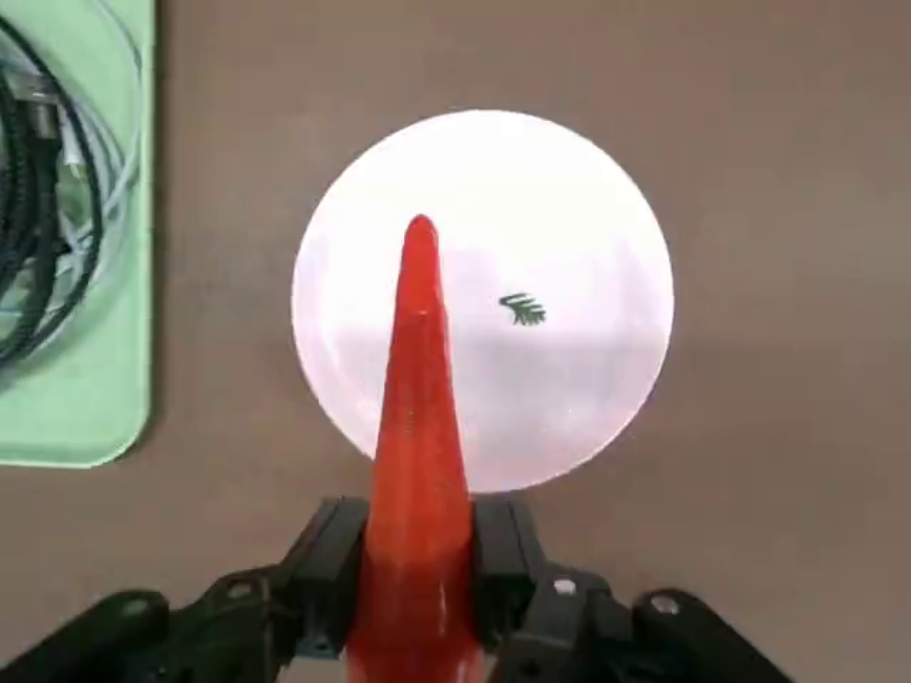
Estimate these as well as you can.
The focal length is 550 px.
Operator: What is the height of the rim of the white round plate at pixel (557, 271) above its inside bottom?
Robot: 0.013 metres.
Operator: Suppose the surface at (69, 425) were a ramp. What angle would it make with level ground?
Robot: 0°.
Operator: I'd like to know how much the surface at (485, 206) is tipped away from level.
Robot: 5°.
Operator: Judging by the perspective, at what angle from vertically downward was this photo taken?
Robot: 6°.
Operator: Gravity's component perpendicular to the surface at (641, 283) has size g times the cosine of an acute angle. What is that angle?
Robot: 24°.
